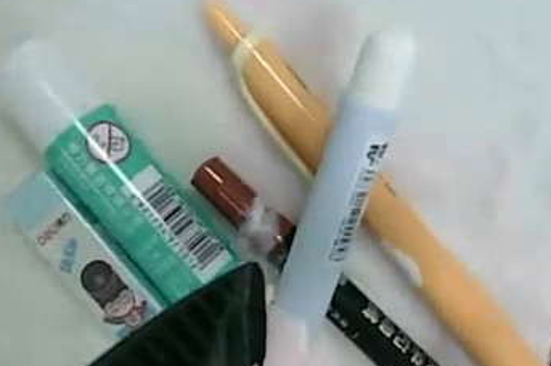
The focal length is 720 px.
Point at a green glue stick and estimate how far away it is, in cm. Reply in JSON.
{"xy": [93, 154], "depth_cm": 18.4}
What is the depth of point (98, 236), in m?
0.190
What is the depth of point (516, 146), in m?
0.182
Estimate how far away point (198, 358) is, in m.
0.113
